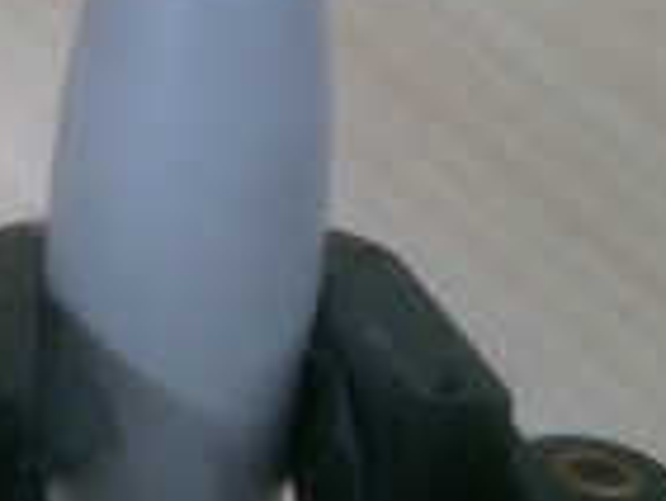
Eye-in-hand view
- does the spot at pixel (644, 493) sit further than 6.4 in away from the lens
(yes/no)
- No.
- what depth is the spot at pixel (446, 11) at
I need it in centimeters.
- 24.3 cm, roughly.
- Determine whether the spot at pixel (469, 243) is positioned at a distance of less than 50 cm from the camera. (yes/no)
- Yes.
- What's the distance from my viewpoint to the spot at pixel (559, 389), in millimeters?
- I'd estimate 228 mm.
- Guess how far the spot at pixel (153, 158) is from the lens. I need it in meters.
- Estimated at 0.078 m.
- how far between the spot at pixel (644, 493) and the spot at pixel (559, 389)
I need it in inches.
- About 6.2 in.
